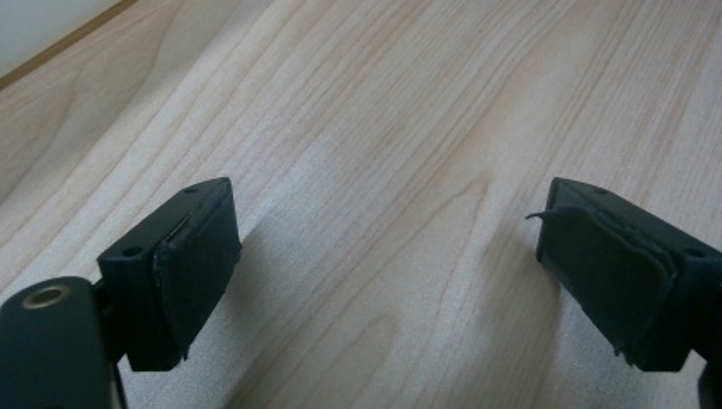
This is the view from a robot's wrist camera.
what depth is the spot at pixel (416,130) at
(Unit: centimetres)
11.7 cm
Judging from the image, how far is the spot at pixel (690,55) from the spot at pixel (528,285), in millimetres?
110 mm
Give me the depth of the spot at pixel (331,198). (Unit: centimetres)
10.7 cm
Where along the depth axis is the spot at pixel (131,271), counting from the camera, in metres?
0.058 m
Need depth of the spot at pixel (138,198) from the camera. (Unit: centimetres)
10.7 cm
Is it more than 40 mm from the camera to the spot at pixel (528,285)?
yes
